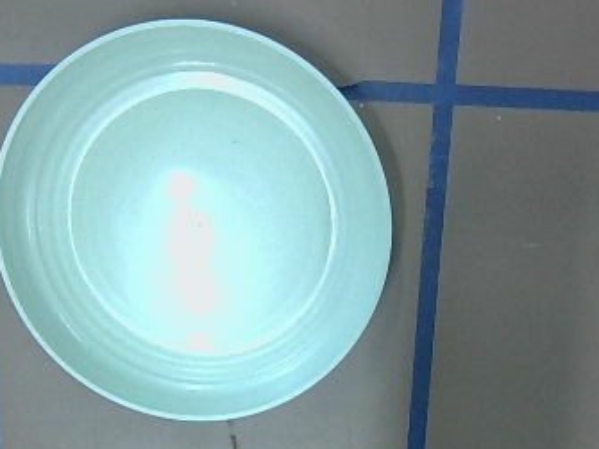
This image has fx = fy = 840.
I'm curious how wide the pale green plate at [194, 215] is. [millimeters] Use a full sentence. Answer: The span of the pale green plate at [194, 215] from edge to edge is 197 millimeters.
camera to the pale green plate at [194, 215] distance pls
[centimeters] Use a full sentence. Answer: In this image, the depth of the pale green plate at [194, 215] is roughly 42.7 centimeters.
